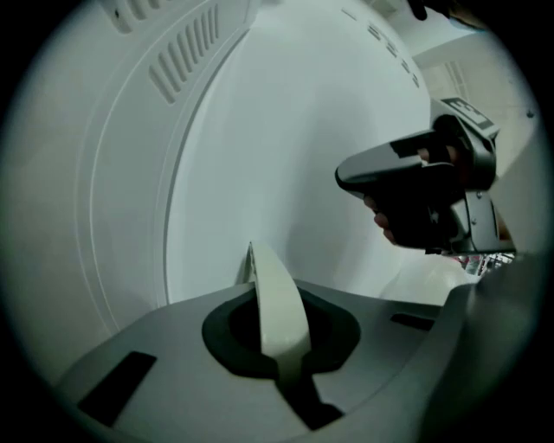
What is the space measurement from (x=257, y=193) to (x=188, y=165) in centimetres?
9.5

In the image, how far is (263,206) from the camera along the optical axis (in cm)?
17.2

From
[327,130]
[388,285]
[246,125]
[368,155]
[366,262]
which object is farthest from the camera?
[388,285]

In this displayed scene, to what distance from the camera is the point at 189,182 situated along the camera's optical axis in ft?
0.460

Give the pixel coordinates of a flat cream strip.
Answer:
[277,293]

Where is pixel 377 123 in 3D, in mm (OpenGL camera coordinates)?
(226, 216, -209)

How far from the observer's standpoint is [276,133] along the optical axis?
0.516 feet

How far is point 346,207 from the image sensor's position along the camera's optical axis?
21.5 centimetres

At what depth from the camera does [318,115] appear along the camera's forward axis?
0.168 meters

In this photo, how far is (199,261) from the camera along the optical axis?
160 mm

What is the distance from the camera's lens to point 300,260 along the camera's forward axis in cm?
20.8

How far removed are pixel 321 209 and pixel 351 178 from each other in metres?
0.101

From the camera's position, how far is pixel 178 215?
0.143m

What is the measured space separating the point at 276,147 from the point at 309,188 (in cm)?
7.4

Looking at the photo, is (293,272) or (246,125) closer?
(246,125)

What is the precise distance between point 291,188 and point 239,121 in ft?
0.370

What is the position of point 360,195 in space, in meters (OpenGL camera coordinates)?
(0.085, 0.024, -0.118)

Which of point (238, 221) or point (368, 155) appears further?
point (238, 221)
